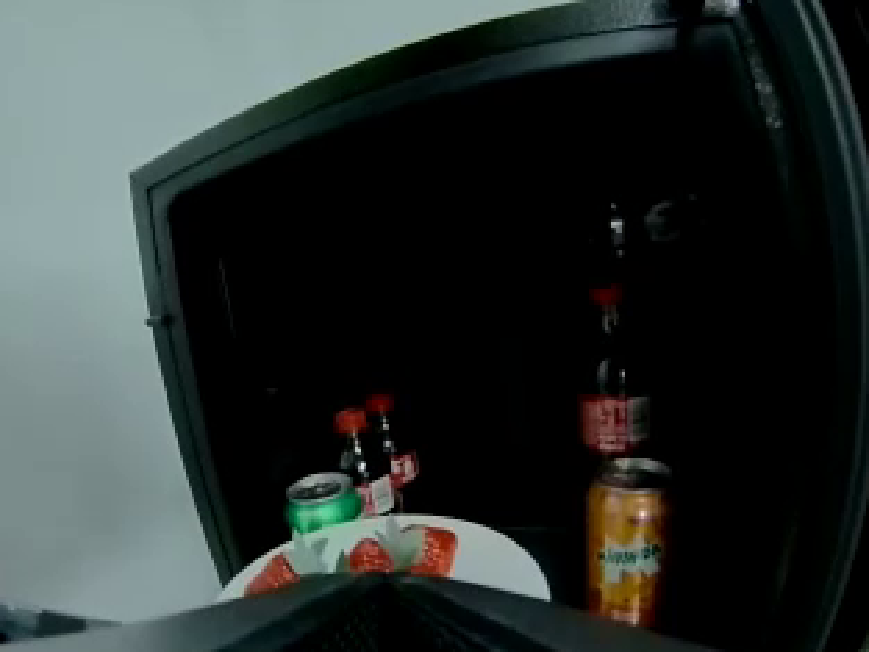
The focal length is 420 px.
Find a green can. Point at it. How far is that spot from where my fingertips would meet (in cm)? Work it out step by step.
Where the fingertips would meet: pixel (364, 574), depth: about 10.7 cm
Green can: pixel (320, 503), depth: about 30.1 cm
Ahead = object depth - fingertip depth = 30.1 - 10.7 = 19.4 cm
Right of the fingertips: about -4.5 cm
Down from the fingertips: about 4.1 cm
Straight-line distance = sqrt(ahead^2 + right^2 + down^2) = sqrt(19.4^2 + (-4.5)^2 + 4.1^2) = 20.3 cm
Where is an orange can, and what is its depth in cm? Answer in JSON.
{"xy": [628, 539], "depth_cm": 23.7}
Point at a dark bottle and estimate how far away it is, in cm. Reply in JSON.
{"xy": [617, 378], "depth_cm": 28.8}
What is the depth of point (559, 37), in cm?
14.7
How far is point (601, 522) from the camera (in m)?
0.251
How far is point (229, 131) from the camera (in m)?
0.214
